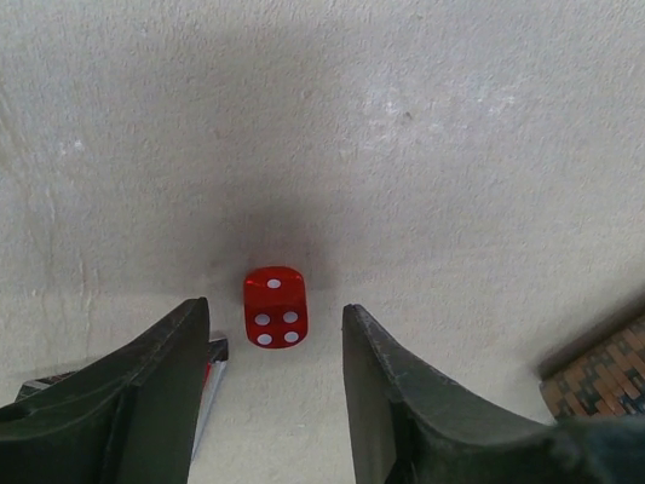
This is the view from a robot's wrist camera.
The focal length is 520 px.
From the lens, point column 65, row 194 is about 5.2 inches away.
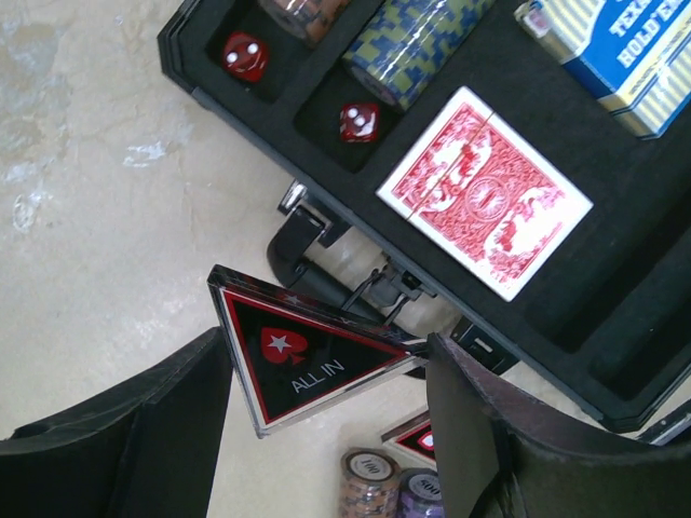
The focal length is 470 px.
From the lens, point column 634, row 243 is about 10.6 inches away.
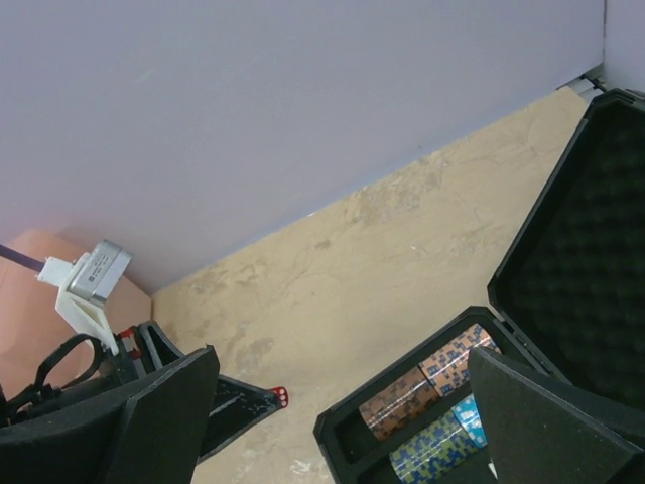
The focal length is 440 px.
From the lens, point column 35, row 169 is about 21.8 inches away.
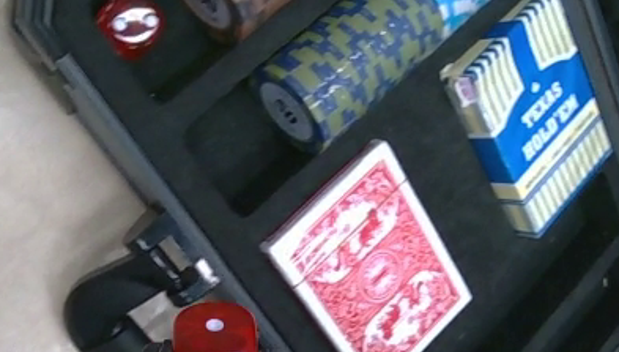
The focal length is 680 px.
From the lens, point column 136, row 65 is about 9.7 inches away.
